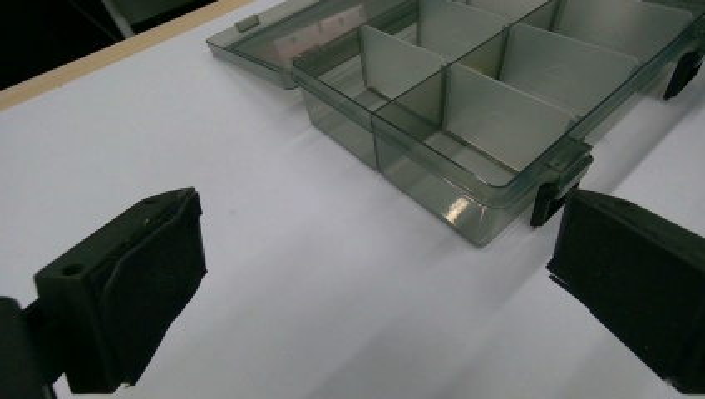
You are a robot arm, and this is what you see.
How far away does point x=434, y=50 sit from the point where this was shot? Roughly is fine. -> The depth of point x=434, y=50 is 24 centimetres.
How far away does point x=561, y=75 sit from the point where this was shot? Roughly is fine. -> The depth of point x=561, y=75 is 18 centimetres.
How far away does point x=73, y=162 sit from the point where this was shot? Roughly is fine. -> The depth of point x=73, y=162 is 23 centimetres.
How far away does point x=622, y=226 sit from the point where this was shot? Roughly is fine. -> The depth of point x=622, y=226 is 6 centimetres.
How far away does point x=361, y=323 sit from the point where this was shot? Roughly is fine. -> The depth of point x=361, y=323 is 14 centimetres.
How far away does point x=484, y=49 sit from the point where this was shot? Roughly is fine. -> The depth of point x=484, y=49 is 18 centimetres.
